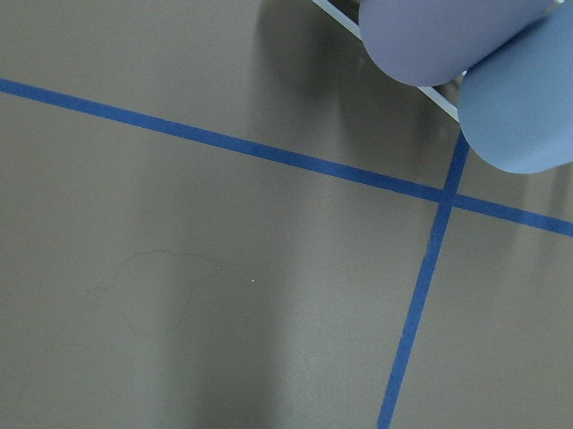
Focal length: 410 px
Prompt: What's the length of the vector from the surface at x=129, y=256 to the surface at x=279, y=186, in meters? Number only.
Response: 0.129

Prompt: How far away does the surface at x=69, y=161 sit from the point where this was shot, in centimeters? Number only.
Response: 32.0

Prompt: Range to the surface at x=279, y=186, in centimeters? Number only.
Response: 31.1

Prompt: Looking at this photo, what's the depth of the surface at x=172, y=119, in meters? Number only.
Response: 0.313

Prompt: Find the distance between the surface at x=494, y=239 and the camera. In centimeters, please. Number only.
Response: 30.4

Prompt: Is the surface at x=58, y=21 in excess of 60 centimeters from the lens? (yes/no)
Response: No.

